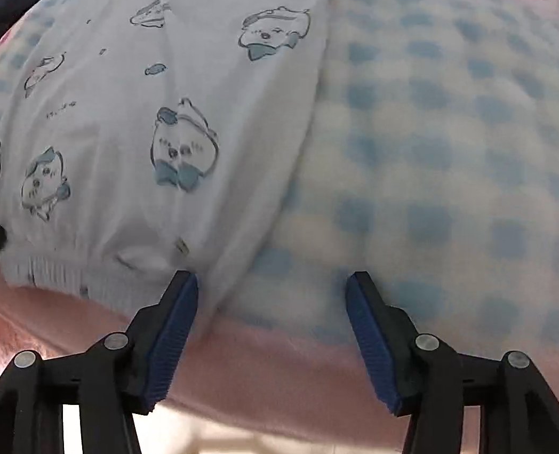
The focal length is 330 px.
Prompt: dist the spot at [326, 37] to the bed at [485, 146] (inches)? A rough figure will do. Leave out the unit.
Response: 4

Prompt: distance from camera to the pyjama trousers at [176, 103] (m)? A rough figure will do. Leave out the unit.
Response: 0.13

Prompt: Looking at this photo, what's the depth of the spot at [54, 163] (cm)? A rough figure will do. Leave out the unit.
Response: 13

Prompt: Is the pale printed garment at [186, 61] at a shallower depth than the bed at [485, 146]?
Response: No

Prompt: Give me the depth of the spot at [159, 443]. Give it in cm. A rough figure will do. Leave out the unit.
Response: 53

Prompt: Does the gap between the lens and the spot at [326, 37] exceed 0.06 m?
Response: Yes

